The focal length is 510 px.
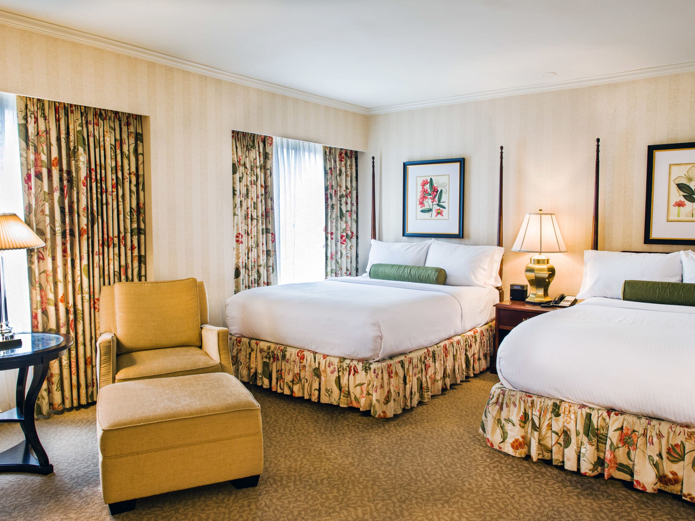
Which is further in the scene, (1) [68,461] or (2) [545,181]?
(2) [545,181]

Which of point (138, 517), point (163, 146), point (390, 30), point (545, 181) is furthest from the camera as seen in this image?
point (545, 181)

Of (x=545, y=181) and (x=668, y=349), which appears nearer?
(x=668, y=349)

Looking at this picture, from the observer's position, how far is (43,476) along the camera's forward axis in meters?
2.67

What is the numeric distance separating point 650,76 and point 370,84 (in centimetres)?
237

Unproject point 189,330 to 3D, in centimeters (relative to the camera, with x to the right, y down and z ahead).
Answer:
(-107, 48, 347)

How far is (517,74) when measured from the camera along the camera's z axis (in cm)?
432

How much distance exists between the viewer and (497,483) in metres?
2.56

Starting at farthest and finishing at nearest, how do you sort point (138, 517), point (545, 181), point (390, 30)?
point (545, 181), point (390, 30), point (138, 517)

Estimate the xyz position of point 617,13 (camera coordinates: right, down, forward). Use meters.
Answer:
(1.62, -1.48, 3.02)

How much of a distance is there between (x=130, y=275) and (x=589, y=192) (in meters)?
3.93

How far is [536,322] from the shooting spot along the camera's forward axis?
292 cm

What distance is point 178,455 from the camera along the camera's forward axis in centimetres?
235

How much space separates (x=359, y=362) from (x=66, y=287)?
211 cm

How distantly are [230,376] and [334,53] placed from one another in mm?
2472

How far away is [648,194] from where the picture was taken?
419 cm

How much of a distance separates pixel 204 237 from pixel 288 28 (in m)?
1.85

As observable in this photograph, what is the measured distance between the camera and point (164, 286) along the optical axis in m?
3.51

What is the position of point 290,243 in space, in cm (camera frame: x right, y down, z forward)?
(-59, -17, 528)

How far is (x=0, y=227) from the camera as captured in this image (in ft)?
9.12

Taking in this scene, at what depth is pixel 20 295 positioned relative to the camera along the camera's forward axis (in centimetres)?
346

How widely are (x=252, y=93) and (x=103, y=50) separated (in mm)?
1348
